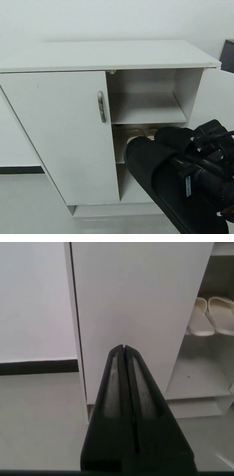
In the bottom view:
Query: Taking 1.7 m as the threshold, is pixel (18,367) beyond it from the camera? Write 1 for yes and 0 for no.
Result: 0
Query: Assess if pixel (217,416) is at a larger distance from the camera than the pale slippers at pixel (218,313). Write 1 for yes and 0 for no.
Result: 1
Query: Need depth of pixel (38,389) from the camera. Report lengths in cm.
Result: I'd say 84.8 cm.
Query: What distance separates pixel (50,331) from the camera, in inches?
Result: About 30.6 in.
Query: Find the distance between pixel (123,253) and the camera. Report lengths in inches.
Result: Depth: 13.9 in.
